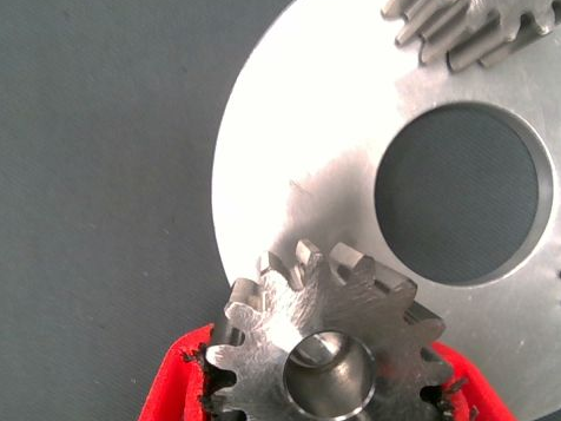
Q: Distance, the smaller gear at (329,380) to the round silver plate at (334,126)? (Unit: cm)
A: Around 6.9 centimeters, point to point.
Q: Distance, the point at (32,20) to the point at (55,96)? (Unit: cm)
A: Around 2.1 centimeters, point to point.
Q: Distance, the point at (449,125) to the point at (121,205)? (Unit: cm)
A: Around 9.7 centimeters, point to point.
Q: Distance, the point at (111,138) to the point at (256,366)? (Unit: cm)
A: Around 8.3 centimeters, point to point.
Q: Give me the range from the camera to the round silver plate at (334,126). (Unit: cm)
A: It's about 12.6 centimeters away.
